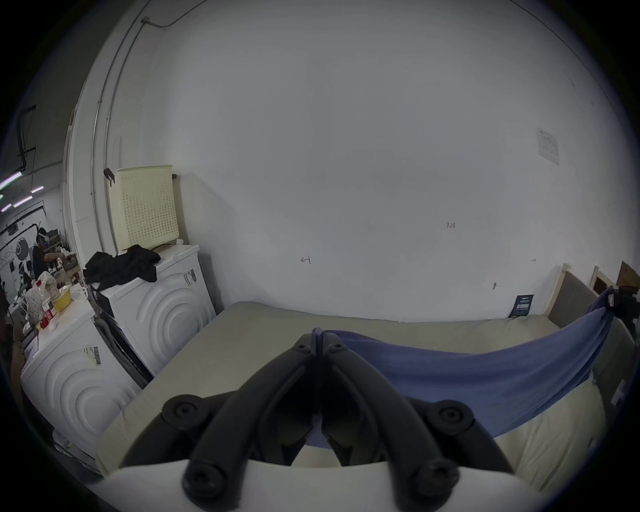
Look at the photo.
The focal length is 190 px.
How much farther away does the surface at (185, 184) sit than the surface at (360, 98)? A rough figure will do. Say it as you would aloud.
three hundred thirty-six millimetres
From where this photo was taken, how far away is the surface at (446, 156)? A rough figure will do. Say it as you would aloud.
five hundred seventy-four millimetres
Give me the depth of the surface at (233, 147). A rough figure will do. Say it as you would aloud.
seven hundred sixty-two millimetres
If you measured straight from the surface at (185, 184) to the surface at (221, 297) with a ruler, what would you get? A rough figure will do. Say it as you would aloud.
seven hundred sixty-five millimetres
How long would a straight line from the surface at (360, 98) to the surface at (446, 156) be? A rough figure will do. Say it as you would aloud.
four hundred sixteen millimetres
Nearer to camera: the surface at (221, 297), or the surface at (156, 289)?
the surface at (156, 289)
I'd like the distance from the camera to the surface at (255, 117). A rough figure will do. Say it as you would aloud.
six hundred eighty-six millimetres
